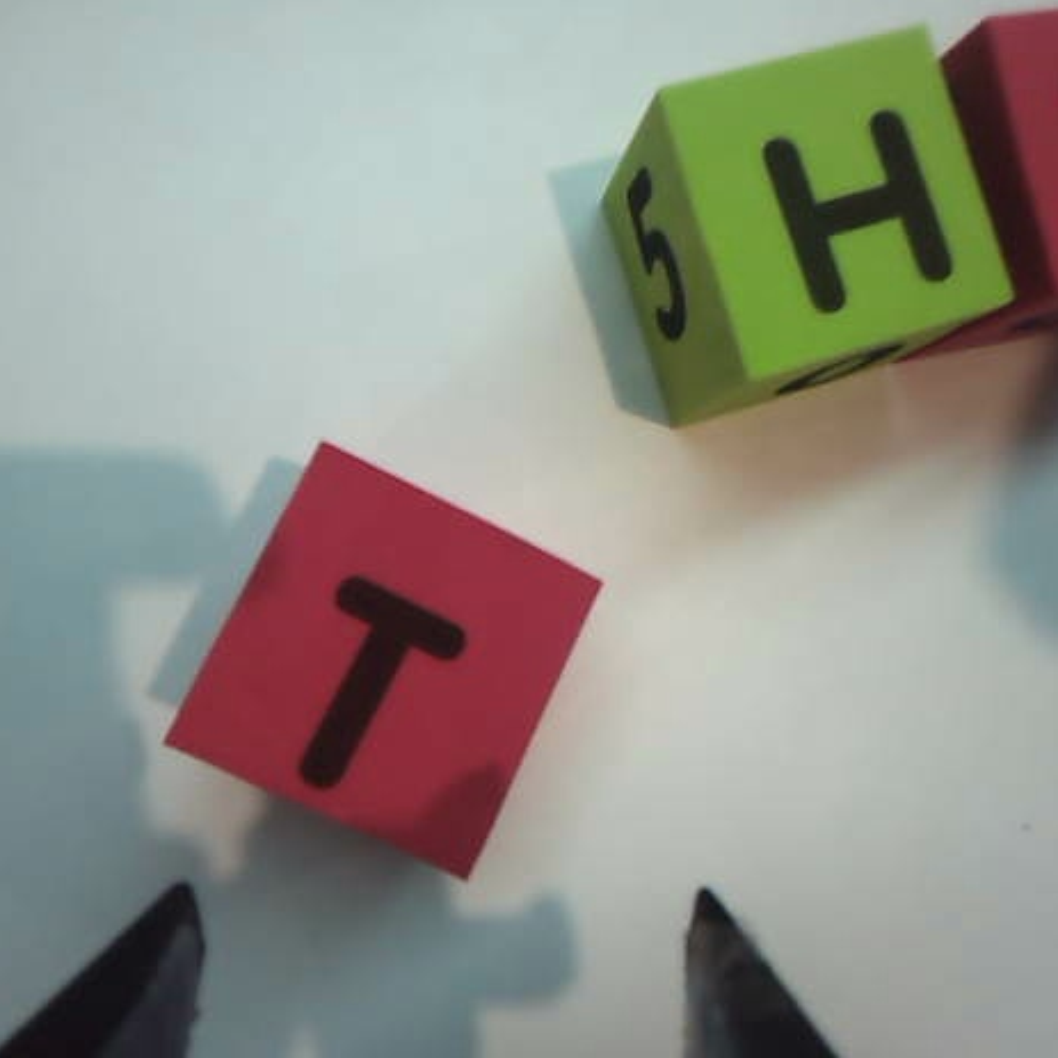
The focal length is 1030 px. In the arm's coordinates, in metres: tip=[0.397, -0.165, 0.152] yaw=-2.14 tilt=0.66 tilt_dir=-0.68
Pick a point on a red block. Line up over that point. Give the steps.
Red block: at (378, 675)
Spot straight below the gripper: (442, 824)
Gap right in the picture ≈ -0.011 m
Gap up in the picture ≈ 0.023 m
Picture right, in the arm's axes = (cos(yaw), sin(yaw)) = (cos(-2.14), sin(-2.14)) = (-0.539, -0.842)
Picture up, in the arm's axes = (-sin(yaw), cos(yaw)) = (0.842, -0.539)
Move = gap right × picture right + gap up × picture up = -0.011 × (-0.539, -0.842) + 0.023 × (0.842, -0.539) = (0.025, -0.003) m
New position = tip + move = (0.397, -0.165) + (0.025, -0.003) = (0.422, -0.168) m
Distance to move = √(0.025² + (-0.003)²) = 0.025 m
Lined up before the move (within 0.02 m)? 0.025 ≥ 0.02, so no
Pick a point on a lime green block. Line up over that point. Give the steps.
Lime green block: at (794, 206)
Spot straight below the gripper: (442, 824)
Gap right in the picture ≈ 0.054 m
Gap up in the picture ≈ 0.102 m
Picture right, in the arm's axes = (cos(yaw), sin(yaw)) = (cos(-2.14), sin(-2.14)) = (-0.539, -0.842)
Picture up, in the arm's axes = (-sin(yaw), cos(yaw)) = (0.842, -0.539)
Move = gap right × picture right + gap up × picture up = 0.054 × (-0.539, -0.842) + 0.102 × (0.842, -0.539) = (0.057, -0.100) m
New position = tip + move = (0.397, -0.165) + (0.057, -0.100) = (0.454, -0.265) m
Distance to move = √(0.057² + (-0.100)²) = 0.115 m
Lined up before the move (within 0.02 m)? 0.115 ≥ 0.02, so no
